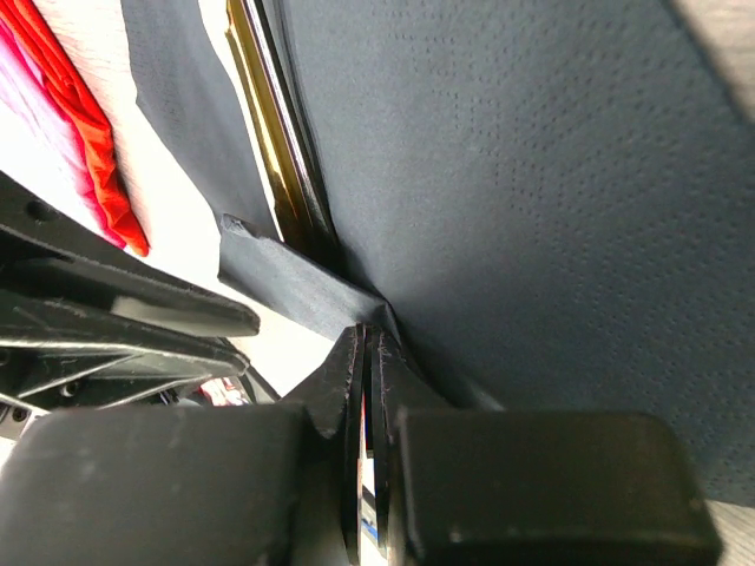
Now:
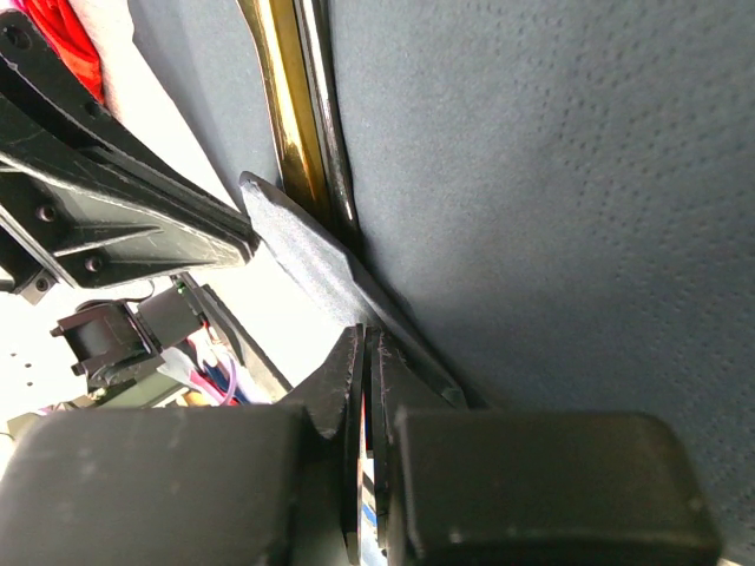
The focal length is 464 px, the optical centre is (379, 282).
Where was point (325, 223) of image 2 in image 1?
[312, 239]
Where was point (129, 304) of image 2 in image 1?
hidden
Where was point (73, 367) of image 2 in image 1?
hidden
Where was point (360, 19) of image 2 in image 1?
[317, 57]
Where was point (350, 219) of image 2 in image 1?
[333, 232]
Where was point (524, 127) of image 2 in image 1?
[447, 124]
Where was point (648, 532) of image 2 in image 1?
on the gripper
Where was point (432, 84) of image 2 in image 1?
[376, 101]
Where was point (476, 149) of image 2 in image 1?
[417, 149]
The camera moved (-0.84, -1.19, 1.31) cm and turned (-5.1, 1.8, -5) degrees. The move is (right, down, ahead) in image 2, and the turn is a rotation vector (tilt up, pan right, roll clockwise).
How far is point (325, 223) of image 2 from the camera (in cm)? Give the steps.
Match in image 1: (312, 239)
Lens distortion: small
Without the rotation = (312, 239) rotated by (5.1, -1.8, 5) degrees = (302, 190)
Parallax in y = 190 - 223 = -33 px
Pixels from centre = 190 - 282 = -92 px
Depth = (focal length · move down - pixels from centre · move ahead) / parallax = (464 · (-1.19) - (-92) · 1.31) / (-33) = (-552.16 - (-120.52)) / (-33) = -431.64 / (-33) = 13.1 cm
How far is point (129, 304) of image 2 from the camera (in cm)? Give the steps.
Match in image 1: hidden, so can't triangulate
Depth by eye ≈ 54.0 cm
